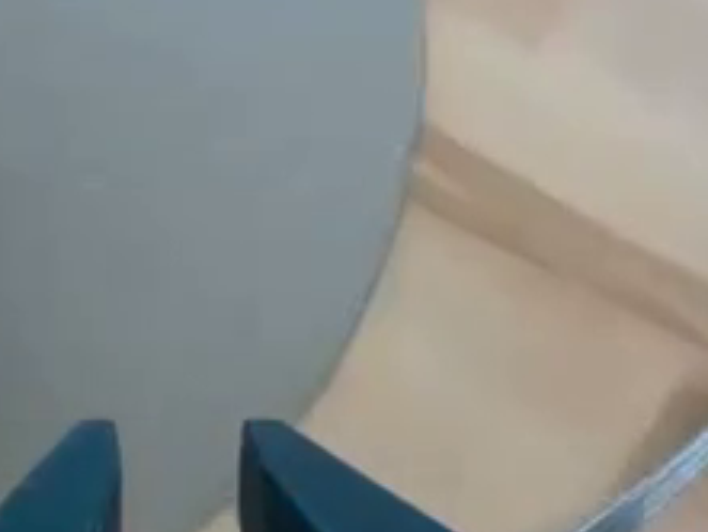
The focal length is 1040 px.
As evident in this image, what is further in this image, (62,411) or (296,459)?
(62,411)

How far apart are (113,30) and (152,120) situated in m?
0.033

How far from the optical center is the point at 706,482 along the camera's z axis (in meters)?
0.285

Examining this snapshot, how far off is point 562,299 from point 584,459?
0.042 metres

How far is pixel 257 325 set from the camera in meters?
0.297

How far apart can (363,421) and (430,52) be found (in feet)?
0.351

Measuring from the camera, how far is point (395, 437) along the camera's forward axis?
29.0 cm

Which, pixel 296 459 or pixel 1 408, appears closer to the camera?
pixel 296 459

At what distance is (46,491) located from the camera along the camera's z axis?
0.083 meters

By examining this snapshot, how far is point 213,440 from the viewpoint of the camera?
0.291 m

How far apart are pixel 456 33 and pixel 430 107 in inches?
0.91

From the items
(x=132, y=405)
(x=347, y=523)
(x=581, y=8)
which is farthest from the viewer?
(x=581, y=8)

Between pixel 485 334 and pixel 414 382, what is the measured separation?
23mm

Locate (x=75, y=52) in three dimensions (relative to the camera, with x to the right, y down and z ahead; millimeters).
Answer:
(-87, -67, 320)

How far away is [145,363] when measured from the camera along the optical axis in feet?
0.973

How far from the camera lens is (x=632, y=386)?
291 millimetres

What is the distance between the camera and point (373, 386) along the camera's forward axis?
29.4 cm

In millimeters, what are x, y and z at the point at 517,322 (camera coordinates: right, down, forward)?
(41, 15, 296)

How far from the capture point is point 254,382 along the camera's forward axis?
11.57 inches

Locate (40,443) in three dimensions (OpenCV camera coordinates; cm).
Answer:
(-9.1, 5.2, 29.3)

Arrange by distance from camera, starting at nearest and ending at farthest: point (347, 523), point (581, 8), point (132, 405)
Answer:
point (347, 523) < point (132, 405) < point (581, 8)

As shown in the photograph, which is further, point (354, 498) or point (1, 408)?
point (1, 408)
